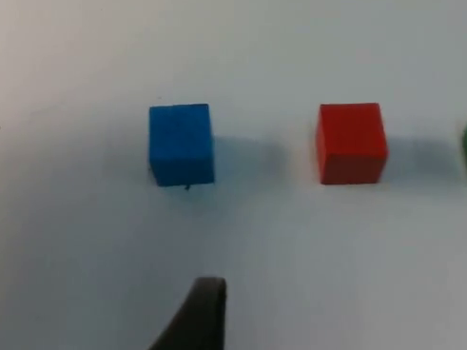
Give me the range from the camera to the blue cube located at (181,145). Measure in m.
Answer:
0.452
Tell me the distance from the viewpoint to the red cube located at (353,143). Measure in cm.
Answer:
45.0
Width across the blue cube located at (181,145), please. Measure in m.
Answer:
0.050
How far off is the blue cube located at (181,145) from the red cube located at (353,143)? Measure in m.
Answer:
0.134
